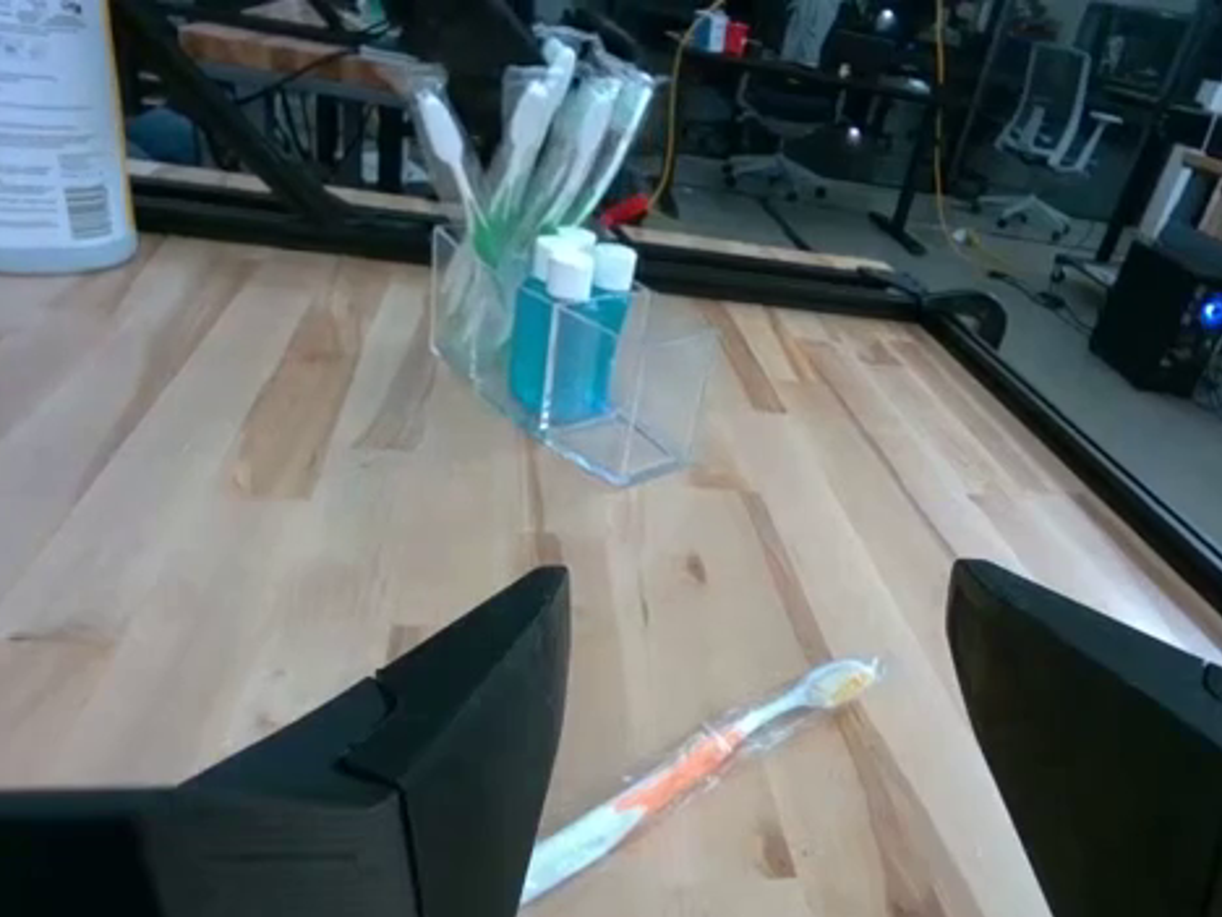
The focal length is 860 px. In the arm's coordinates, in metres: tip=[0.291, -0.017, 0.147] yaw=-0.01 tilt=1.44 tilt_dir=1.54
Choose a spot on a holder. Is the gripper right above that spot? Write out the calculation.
Holder: pixel (591, 369)
Where the gripper would land: below the picture
Offset right in the picture ~ -0.050 m
Offset up in the picture ~ 0.348 m
Picture right, in the arm's axes = (cos(yaw), sin(yaw)) = (cos(-0.01), sin(-0.01)) = (1.000, -0.010)
Picture up, in the arm's axes = (-sin(yaw), cos(yaw)) = (0.010, 1.000)
Move = offset right * picture right + offset up * picture up = -0.050 * (1.000, -0.010) + 0.348 * (0.010, 1.000) = (-0.047, 0.348) m
New position = tip + move = (0.291, -0.017) + (-0.047, 0.348) = (0.244, 0.331) m
Length of the move = sqrt((-0.047)**2 + 0.348**2) = 0.351 m
Lined up (within 0.02 m)? 0.351 >= 0.02, so no
